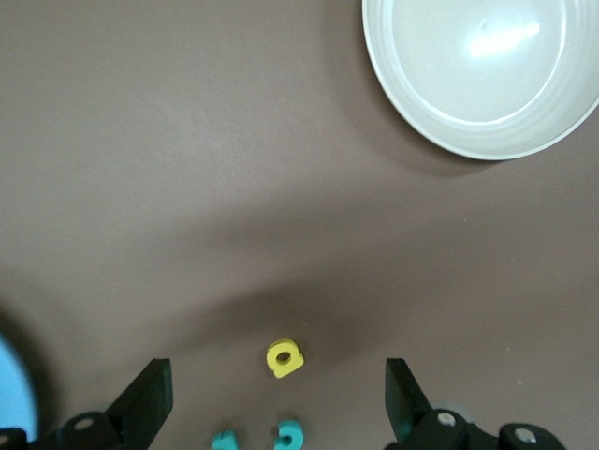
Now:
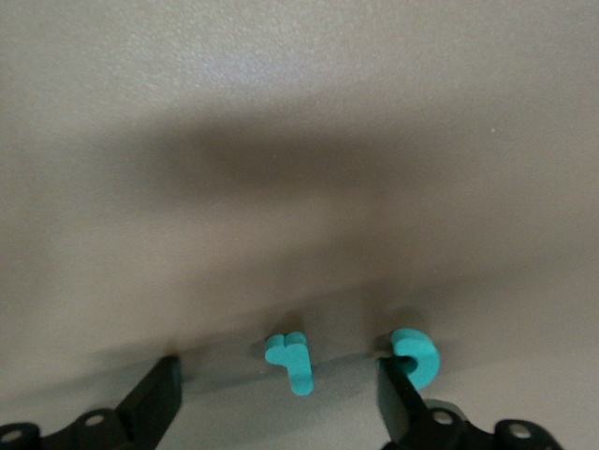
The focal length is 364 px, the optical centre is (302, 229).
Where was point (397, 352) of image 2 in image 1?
[280, 434]
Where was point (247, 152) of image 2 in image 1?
[195, 347]
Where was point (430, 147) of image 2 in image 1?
[279, 334]
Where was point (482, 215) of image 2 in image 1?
[311, 359]
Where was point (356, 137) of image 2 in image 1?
[244, 334]
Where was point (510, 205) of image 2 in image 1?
[324, 353]
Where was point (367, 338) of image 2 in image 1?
[266, 428]
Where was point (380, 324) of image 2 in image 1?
[272, 420]
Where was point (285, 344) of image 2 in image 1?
[222, 437]
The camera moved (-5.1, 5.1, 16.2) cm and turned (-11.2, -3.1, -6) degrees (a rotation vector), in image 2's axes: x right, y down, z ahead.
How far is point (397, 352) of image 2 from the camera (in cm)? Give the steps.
Match in image 1: (280, 434)
Lens distortion: small
Corrected for the turn = (280, 434) rotated by (11.2, 3.1, 6) degrees = (285, 346)
Parallax in x = 285 - 397 = -112 px
Pixels from centre = 285 - 302 = -17 px
Depth = (focal length · move right - pixels from centre · move ahead) / parallax = (364 · (-5.1) - (-17) · 16.2) / (-112) = (-1856.4 - (-275.4)) / (-112) = -1581 / (-112) = 14.1 cm
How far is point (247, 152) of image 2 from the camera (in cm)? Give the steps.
Match in image 1: (195, 347)
Lens distortion: small
Corrected for the turn = (195, 347) rotated by (11.2, 3.1, 6) degrees = (212, 261)
Parallax in y = 261 - 152 = 109 px
Pixels from centre = 261 - 229 = 32 px
Depth = (focal length · move down - pixels from centre · move ahead) / parallax = (364 · 5.1 - 32 · 16.2) / 109 = (1856.4 - 518.4) / 109 = 1338 / 109 = 12.3 cm
